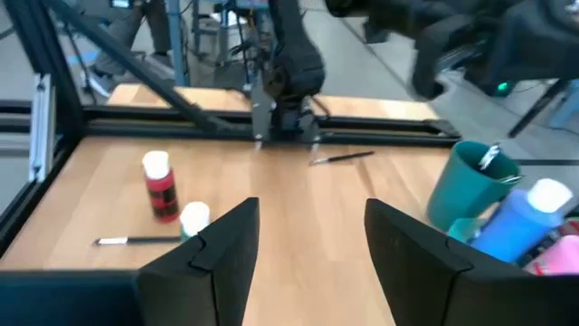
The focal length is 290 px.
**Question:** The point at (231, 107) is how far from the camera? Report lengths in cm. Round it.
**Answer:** 63

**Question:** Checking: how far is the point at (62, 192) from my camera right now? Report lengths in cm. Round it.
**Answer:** 40

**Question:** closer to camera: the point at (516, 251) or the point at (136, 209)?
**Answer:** point at (516, 251)

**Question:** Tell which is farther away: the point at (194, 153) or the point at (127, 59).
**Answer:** point at (194, 153)

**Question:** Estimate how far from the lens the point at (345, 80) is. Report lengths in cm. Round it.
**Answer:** 288

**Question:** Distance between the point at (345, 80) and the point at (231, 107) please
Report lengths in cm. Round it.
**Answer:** 245

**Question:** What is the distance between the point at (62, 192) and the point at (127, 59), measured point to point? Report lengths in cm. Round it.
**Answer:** 21

